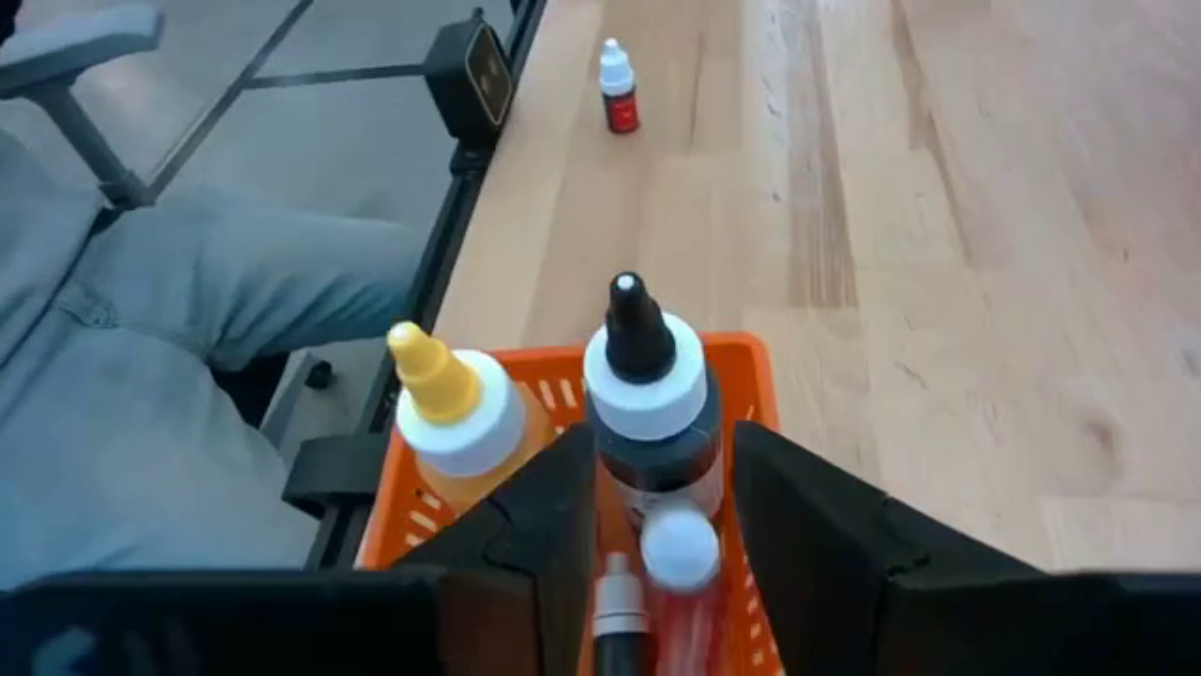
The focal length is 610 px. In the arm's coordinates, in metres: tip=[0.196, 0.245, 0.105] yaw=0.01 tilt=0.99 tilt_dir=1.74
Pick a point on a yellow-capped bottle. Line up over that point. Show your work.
Yellow-capped bottle: pixel (453, 393)
Spot straight below the gripper: (689, 519)
Error right in the picture ≈ -0.045 m
Error up in the picture ≈ 0.018 m
Picture right, in the arm's axes = (cos(yaw), sin(yaw)) = (cos(0.01), sin(0.01)) = (1.000, 0.010)
Picture up, in the arm's axes = (-sin(yaw), cos(yaw)) = (-0.010, 1.000)
Move = error right × picture right + error up × picture up = -0.045 × (1.000, 0.010) + 0.018 × (-0.010, 1.000) = (-0.045, 0.018) m
New position = tip + move = (0.196, 0.245) + (-0.045, 0.018) = (0.151, 0.263) m
Distance to move = √((-0.045)² + 0.018²) = 0.048 m
Already lined up (within 0.02 m)? 0.048 ≥ 0.02, so no
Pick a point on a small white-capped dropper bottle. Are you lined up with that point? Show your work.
Small white-capped dropper bottle: pixel (614, 87)
Spot straight below the gripper: (689, 519)
Error right in the picture ≈ -0.024 m
Error up in the picture ≈ 0.240 m
Picture right, in the arm's axes = (cos(yaw), sin(yaw)) = (cos(0.01), sin(0.01)) = (1.000, 0.010)
Picture up, in the arm's axes = (-sin(yaw), cos(yaw)) = (-0.010, 1.000)
Move = error right × picture right + error up × picture up = -0.024 × (1.000, 0.010) + 0.240 × (-0.010, 1.000) = (-0.026, 0.240) m
New position = tip + move = (0.196, 0.245) + (-0.026, 0.240) = (0.170, 0.485) m
Distance to move = √((-0.026)² + 0.240²) = 0.241 m
Lined up (within 0.02 m)? 0.241 ≥ 0.02, so no
